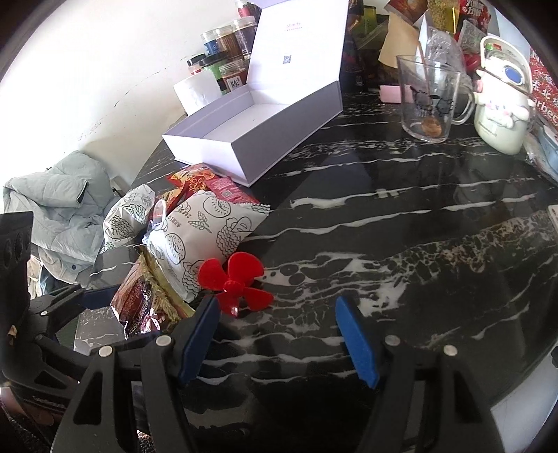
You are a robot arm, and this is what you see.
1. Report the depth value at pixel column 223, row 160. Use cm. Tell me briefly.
Close to 23.2 cm.
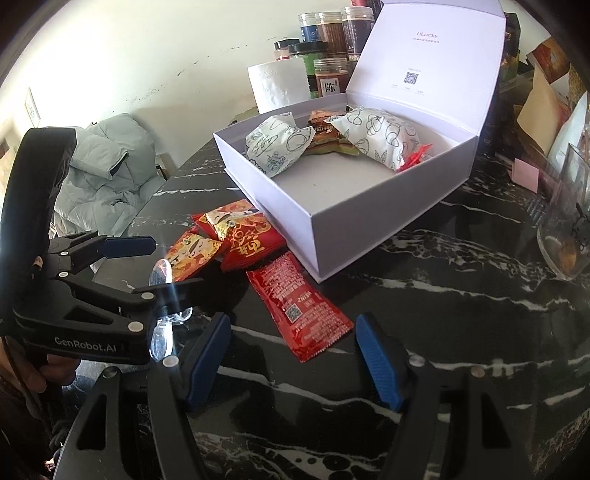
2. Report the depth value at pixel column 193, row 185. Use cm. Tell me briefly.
Close to 28.5 cm.
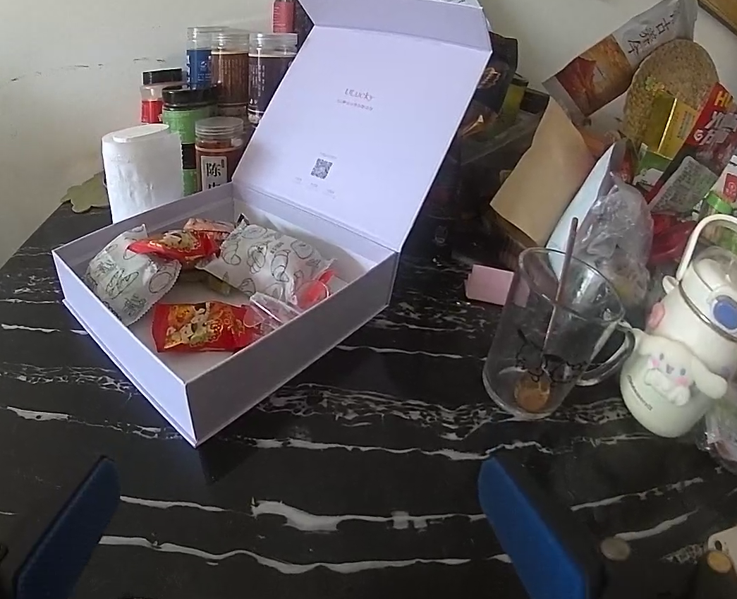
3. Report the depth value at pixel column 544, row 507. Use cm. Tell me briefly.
Close to 8.3 cm.
